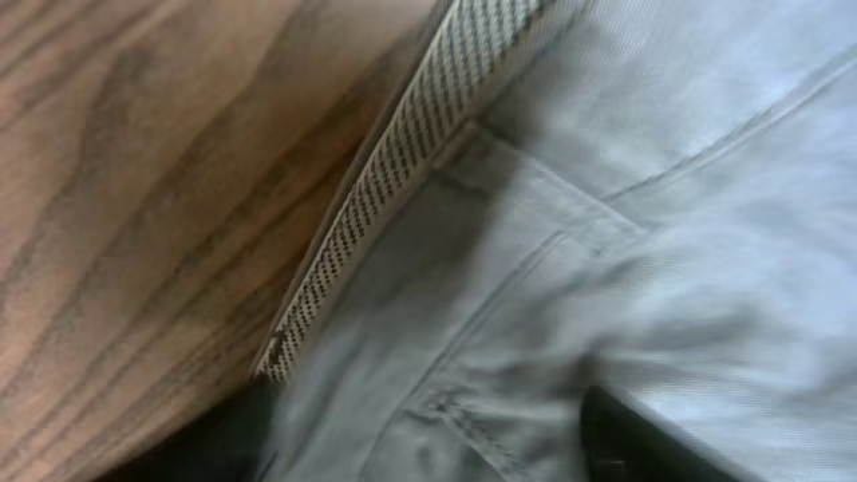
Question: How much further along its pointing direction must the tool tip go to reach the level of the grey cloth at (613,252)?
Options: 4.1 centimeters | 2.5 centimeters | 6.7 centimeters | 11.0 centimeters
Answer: 2.5 centimeters

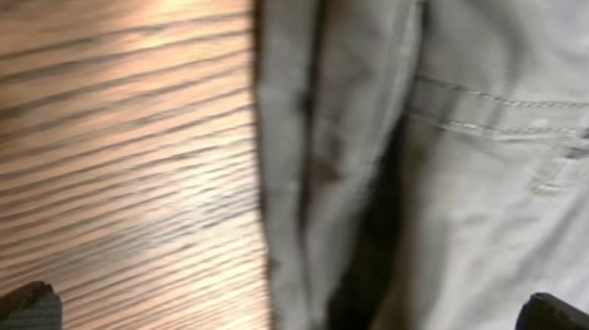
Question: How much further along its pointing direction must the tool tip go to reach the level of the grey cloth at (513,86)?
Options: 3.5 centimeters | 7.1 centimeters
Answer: 7.1 centimeters

